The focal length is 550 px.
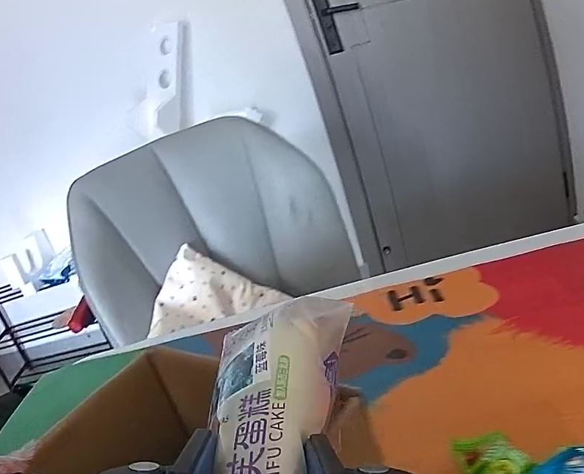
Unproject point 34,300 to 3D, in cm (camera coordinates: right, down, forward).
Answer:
(-108.4, 24.6, 212.9)

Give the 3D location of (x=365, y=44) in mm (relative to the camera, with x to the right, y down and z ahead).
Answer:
(256, -672, 1814)

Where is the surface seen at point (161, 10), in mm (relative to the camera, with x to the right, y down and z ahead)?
(-445, -813, 1790)

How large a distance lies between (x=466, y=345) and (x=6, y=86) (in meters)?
2.052

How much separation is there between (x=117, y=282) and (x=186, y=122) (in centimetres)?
115.6

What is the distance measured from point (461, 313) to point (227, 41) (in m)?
1.602

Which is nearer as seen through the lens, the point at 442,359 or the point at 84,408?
the point at 84,408

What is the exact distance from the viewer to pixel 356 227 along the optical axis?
2043 mm

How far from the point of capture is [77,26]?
180.7cm

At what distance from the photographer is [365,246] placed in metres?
2.074

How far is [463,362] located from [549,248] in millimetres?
196

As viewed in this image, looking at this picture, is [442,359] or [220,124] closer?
[442,359]

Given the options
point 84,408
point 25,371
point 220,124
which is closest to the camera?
point 84,408

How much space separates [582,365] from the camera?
0.346m

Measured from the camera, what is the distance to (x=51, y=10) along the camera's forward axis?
5.856 feet

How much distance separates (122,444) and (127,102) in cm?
178.6

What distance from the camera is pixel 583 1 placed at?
4.527ft

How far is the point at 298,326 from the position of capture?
16.4 centimetres

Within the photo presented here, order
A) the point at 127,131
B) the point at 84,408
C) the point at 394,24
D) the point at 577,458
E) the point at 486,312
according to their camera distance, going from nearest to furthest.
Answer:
the point at 577,458, the point at 84,408, the point at 486,312, the point at 394,24, the point at 127,131

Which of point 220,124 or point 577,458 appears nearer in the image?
point 577,458

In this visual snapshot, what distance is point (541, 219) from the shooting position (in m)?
2.009

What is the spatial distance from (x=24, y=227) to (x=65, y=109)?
0.542 metres

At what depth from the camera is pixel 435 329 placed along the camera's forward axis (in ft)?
1.465
